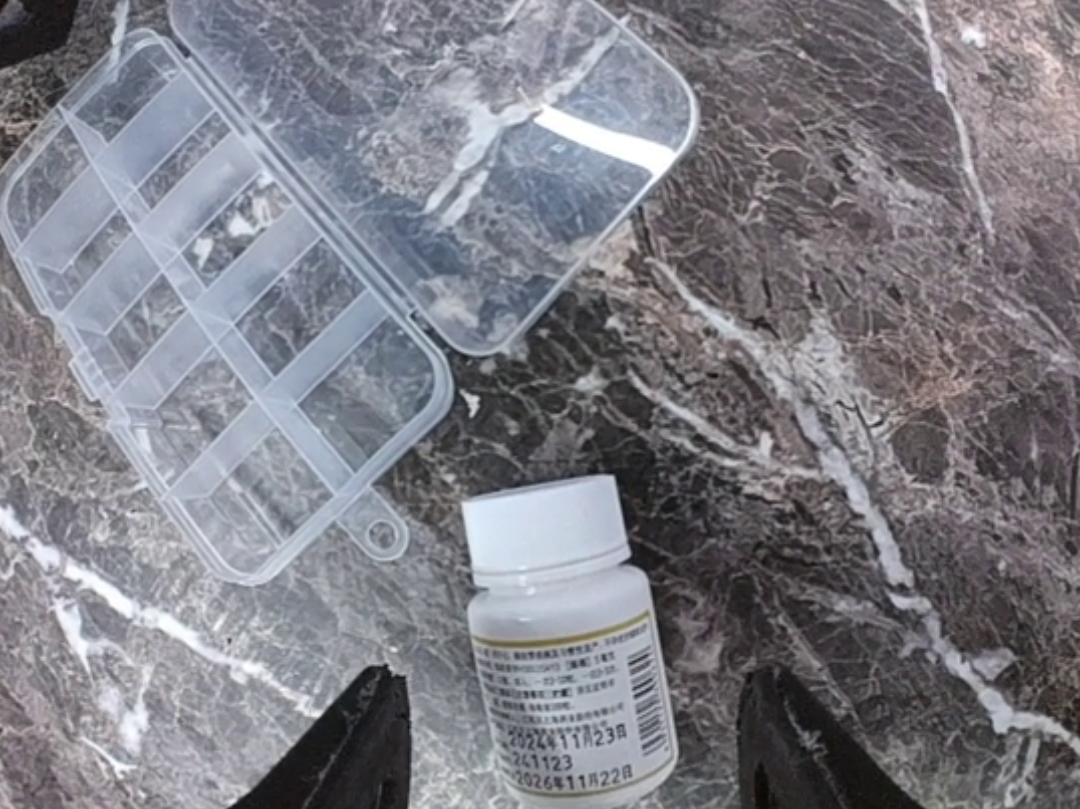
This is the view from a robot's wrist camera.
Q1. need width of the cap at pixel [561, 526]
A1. Roughly 0.6 in.

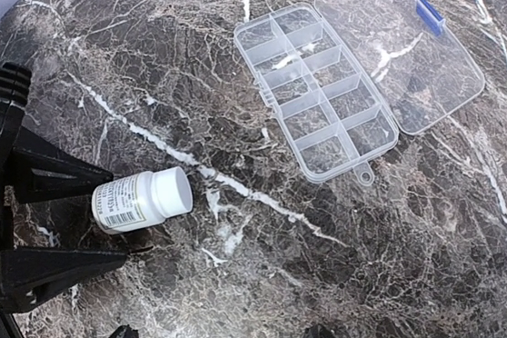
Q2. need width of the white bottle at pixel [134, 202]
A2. Roughly 1.2 in.

